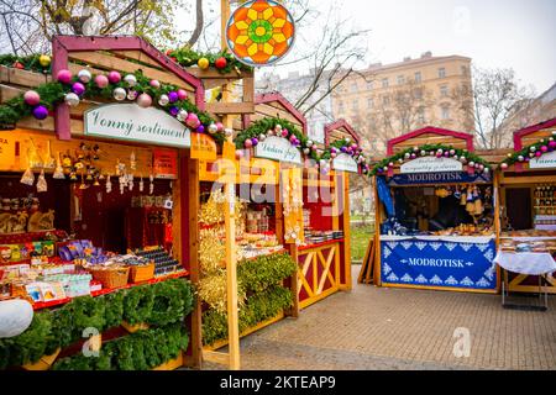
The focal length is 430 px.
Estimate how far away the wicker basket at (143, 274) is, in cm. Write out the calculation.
Endpoints: (129, 272), (154, 272)
True span ≈ 27.9 cm
Span in the image = 154 - 129 = 25 px
Distance from the camera = focal length · true span / span in the image = 430 · 27.9 / 25 = 479.9 cm
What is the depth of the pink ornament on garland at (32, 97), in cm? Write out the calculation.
Endpoints: (23, 98), (40, 98)
True span ≈ 12.9 cm
Span in the image = 40 - 23 = 17 px
Distance from the camera = focal length · true span / span in the image = 430 · 12.9 / 17 = 326.3 cm
